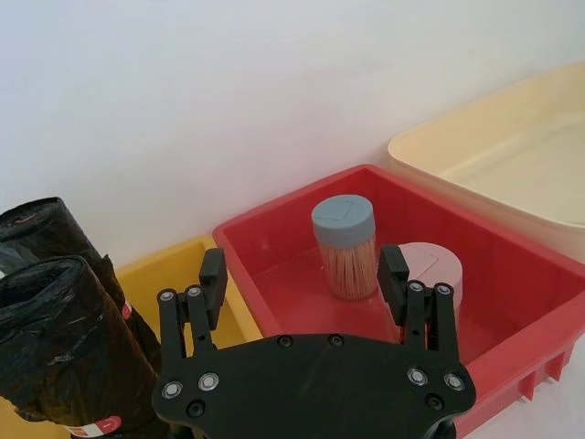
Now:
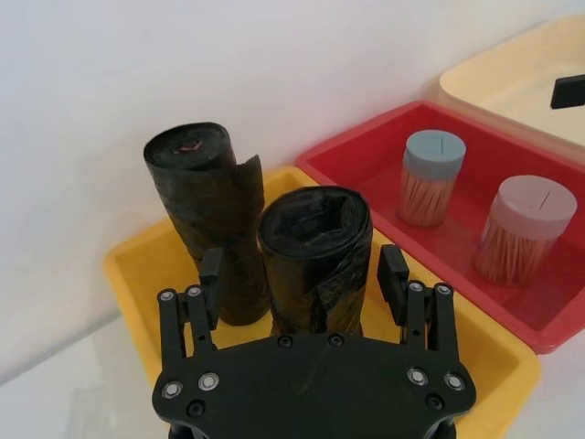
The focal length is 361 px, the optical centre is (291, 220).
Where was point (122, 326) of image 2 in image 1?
hidden
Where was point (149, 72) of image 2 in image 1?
[32, 157]
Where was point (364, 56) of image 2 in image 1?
[283, 127]
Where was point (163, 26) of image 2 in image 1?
[41, 118]
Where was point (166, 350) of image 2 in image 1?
on the gripper
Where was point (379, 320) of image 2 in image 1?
hidden
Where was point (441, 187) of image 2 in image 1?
[349, 255]
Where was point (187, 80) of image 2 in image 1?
[75, 162]
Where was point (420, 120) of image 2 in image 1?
[363, 185]
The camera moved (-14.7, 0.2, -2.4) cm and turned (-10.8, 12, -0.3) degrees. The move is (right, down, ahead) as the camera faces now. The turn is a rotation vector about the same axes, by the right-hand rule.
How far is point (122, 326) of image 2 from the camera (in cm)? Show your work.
In image 1: hidden, so can't triangulate
Estimated depth ≈ 30.5 cm
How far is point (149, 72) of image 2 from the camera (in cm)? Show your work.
In image 1: (32, 157)
Lens distortion: small
With the camera's turn undone = (32, 157) rotated by (10.8, -12, 0.3) degrees = (-127, 59)
Disparity in x = -127 − 149 = -276 px
Pixels from centre = -127 − 291 = -418 px
Depth = (focal length × move right − pixels from centre × move ahead) ÷ disparity = (361 × (-14.7) − (-418) × (-2.4)) ÷ (-276) = (-5306.7 − 1003.2) ÷ (-276) = -6309.9 ÷ (-276) = 22.9 cm
